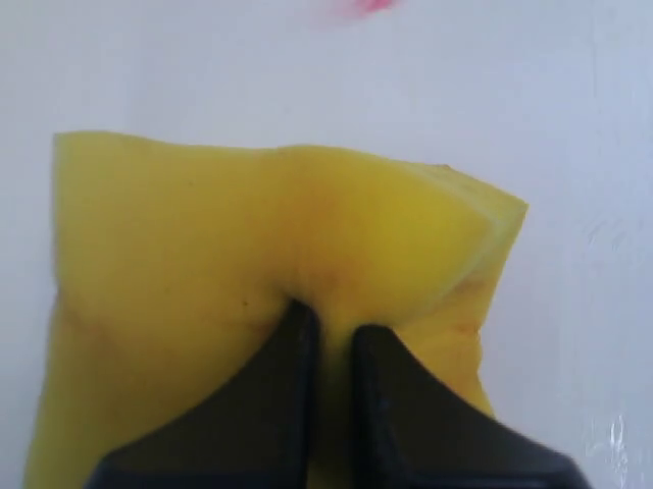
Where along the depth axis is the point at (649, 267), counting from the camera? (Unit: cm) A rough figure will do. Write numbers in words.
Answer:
Sixteen centimetres
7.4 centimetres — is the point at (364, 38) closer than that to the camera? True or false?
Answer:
False
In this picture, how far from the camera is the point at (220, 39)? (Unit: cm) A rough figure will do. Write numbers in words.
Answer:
Nineteen centimetres
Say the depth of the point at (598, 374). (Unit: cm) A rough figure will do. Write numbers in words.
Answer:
Sixteen centimetres
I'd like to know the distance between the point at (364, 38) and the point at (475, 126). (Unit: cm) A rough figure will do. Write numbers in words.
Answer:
Five centimetres
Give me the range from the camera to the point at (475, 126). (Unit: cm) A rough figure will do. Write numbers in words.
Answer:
Seventeen centimetres
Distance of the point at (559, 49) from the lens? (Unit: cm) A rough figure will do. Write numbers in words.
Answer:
Seventeen centimetres
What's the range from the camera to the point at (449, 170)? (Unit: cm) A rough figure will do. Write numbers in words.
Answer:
Seventeen centimetres
